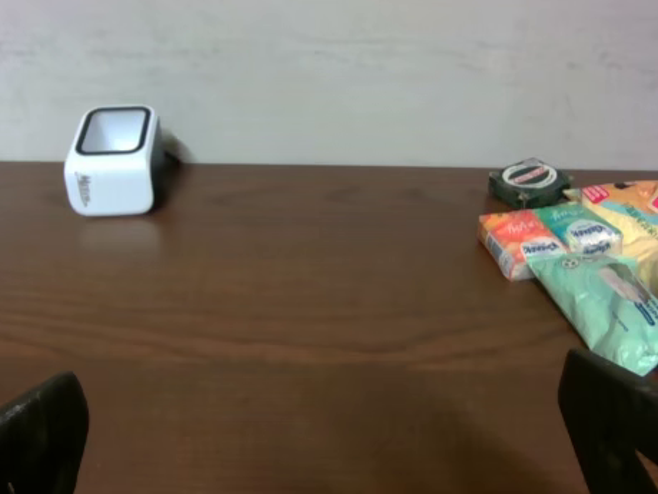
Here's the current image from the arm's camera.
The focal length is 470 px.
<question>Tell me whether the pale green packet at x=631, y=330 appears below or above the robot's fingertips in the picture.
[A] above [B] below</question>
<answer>A</answer>
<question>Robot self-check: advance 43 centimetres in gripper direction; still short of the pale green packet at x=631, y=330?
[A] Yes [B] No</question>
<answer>B</answer>
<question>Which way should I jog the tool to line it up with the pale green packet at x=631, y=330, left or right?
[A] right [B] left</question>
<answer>A</answer>
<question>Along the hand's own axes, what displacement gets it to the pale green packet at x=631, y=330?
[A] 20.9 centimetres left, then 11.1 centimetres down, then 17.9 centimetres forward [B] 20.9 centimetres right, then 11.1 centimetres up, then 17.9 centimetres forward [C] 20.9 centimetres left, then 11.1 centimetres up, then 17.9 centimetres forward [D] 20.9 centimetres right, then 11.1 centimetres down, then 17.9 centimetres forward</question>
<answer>D</answer>
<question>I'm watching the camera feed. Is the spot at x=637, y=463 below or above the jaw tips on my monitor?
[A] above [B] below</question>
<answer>B</answer>
